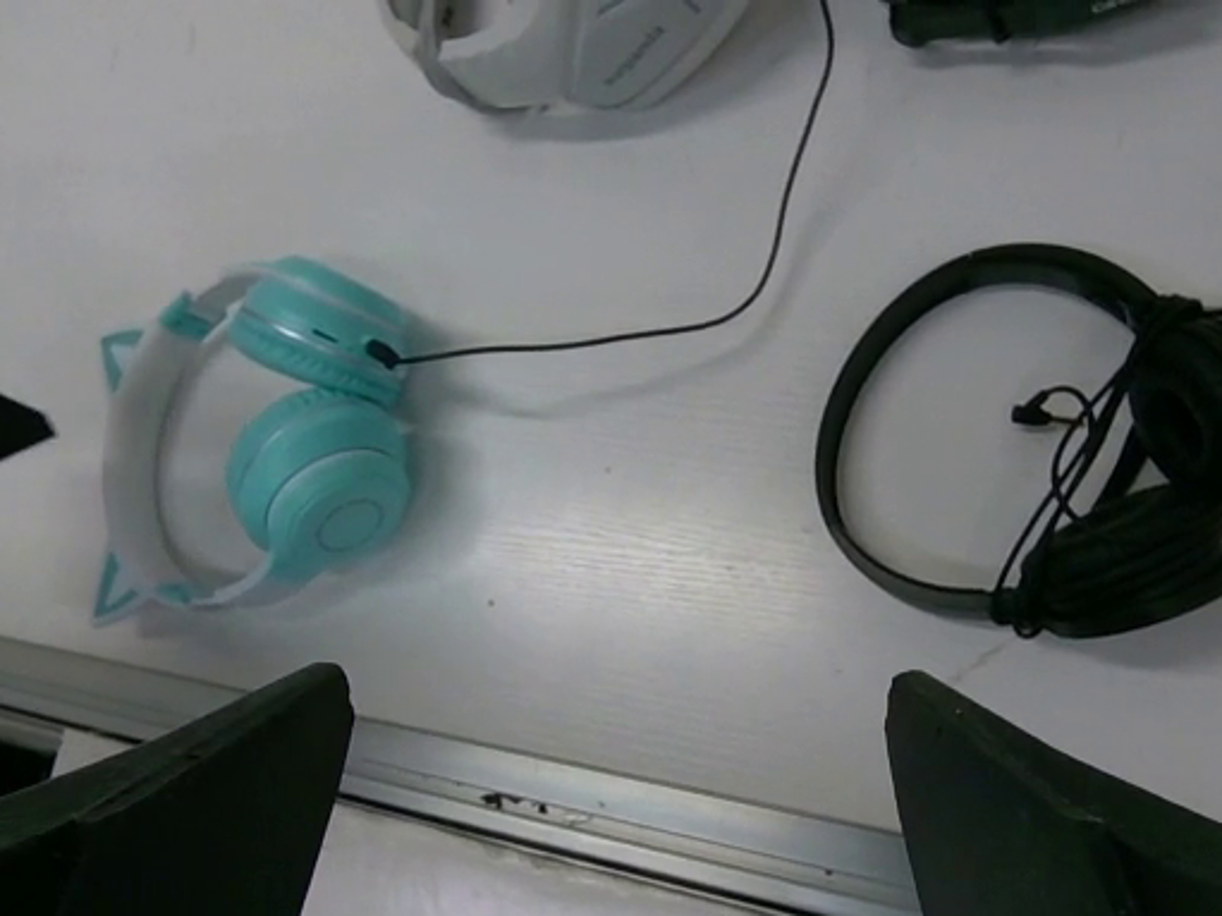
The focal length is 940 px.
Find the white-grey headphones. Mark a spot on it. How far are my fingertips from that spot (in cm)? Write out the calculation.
Where the fingertips would meet: at (612, 688), depth ≈ 14.9 cm
White-grey headphones: at (503, 53), depth ≈ 41.5 cm
Forward = object depth - fingertip depth = 41.5 - 14.9 = 26.6 cm
Right of the fingertips ≈ -5.9 cm
Down from the fingertips ≈ -24.8 cm
Distance = sqrt(forward^2 + right^2 + down^2) = sqrt(26.6^2 + (-5.9)^2 + (-24.8)^2) = 36.8 cm
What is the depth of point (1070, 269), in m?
0.36
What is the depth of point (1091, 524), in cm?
32.4
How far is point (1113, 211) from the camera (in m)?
0.38
